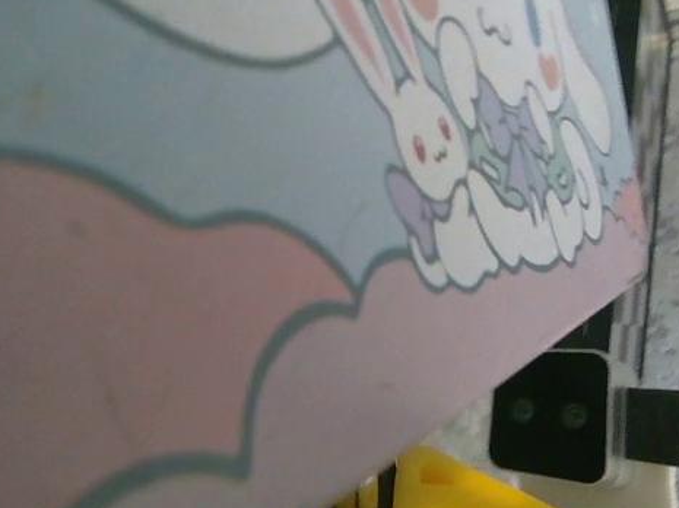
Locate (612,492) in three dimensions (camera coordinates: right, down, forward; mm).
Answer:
(88, 77, 180)

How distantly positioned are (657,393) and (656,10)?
447mm

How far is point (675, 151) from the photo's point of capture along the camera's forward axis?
2.226 ft

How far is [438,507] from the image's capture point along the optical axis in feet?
0.230

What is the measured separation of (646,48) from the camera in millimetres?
460

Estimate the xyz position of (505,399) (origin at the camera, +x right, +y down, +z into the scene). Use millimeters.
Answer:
(58, 51, 198)

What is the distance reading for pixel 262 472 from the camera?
0.063 m

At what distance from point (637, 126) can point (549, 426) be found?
0.353m

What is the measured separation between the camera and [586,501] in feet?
0.606

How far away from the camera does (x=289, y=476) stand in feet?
0.216

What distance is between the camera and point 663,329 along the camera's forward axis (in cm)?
64.0

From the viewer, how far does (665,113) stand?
57.0 cm

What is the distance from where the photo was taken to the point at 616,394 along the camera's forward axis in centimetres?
17.9

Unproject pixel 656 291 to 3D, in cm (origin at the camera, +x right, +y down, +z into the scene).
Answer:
(36.5, 4.3, 65.2)

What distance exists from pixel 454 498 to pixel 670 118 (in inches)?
29.70
